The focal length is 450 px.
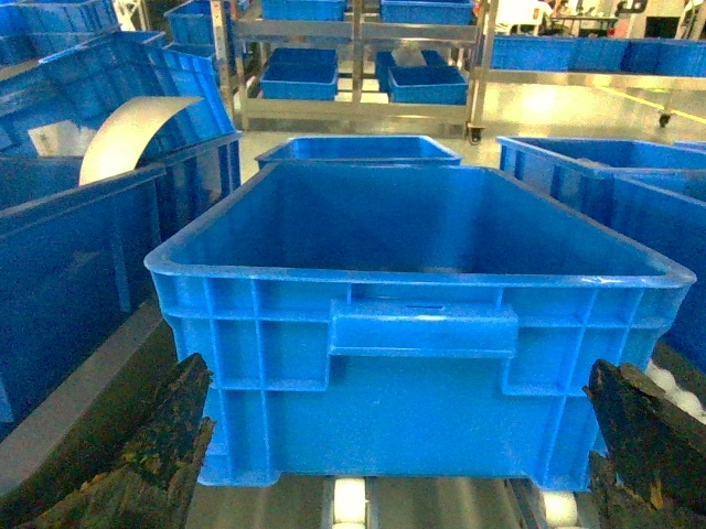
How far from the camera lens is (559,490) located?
11.88 inches

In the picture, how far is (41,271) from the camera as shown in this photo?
37.1cm

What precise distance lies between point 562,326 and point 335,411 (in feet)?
0.473

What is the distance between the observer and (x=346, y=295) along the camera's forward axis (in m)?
0.242

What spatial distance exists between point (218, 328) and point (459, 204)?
1.500ft

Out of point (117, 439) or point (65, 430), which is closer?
point (117, 439)

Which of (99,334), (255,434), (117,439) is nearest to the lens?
(117,439)

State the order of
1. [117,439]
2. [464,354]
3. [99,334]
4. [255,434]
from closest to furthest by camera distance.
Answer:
[117,439]
[464,354]
[255,434]
[99,334]

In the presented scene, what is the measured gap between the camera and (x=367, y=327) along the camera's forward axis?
9.39 inches

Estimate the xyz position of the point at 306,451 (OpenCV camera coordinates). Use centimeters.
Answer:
(-3.7, 11.7, 29.6)

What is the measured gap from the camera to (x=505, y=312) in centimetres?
24.0

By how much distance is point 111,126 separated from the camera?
0.569m

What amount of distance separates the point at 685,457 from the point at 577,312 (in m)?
0.193

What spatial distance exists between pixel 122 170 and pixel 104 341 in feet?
0.683

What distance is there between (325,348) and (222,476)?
12.1 centimetres

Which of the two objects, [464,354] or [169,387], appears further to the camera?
[464,354]

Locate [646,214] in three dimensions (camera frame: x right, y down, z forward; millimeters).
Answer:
(341, -74, 532)

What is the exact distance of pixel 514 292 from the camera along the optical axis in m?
0.243

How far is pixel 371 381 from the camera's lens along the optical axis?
271 millimetres

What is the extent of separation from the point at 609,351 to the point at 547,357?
0.036 meters

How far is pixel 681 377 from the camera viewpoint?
1.470 feet

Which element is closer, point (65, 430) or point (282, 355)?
point (282, 355)

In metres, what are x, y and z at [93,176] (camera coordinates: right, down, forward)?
(-0.336, -0.124, 0.554)
